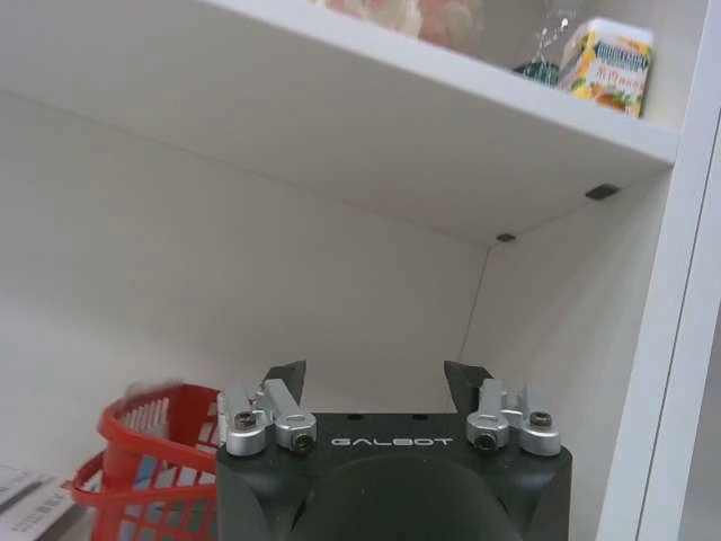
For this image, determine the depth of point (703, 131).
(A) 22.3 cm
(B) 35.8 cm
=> (A) 22.3 cm
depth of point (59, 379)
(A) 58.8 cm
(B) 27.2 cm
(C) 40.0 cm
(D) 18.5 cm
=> (C) 40.0 cm
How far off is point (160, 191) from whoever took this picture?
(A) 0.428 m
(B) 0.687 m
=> (A) 0.428 m
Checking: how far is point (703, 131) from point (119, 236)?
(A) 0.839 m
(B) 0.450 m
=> (B) 0.450 m
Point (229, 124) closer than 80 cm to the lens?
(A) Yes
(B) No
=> (A) Yes
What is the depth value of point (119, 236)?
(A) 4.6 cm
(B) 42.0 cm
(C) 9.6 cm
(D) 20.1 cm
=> (B) 42.0 cm
